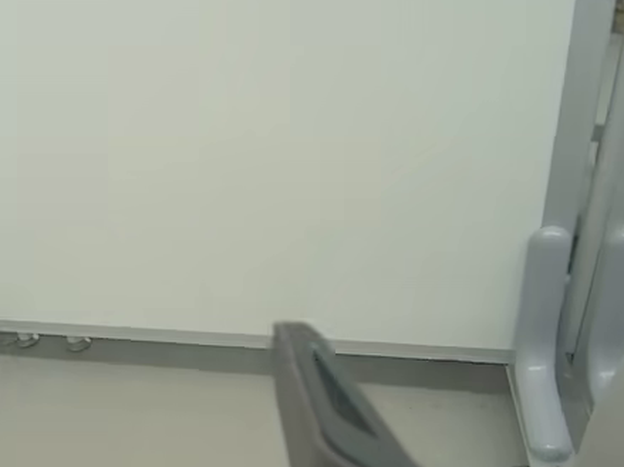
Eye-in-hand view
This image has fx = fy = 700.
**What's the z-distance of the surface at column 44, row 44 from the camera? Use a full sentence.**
The camera's distance to the surface at column 44, row 44 comes out to 0.753 m.

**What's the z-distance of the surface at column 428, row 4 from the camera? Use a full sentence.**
The camera's distance to the surface at column 428, row 4 comes out to 0.723 m.

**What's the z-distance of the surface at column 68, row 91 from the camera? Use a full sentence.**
The camera's distance to the surface at column 68, row 91 comes out to 0.777 m.

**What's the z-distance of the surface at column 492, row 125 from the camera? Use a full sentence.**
The camera's distance to the surface at column 492, row 125 comes out to 0.773 m.

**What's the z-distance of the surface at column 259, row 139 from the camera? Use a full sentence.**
The camera's distance to the surface at column 259, row 139 comes out to 0.791 m.

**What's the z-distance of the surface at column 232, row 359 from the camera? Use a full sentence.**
The camera's distance to the surface at column 232, row 359 comes out to 0.988 m.

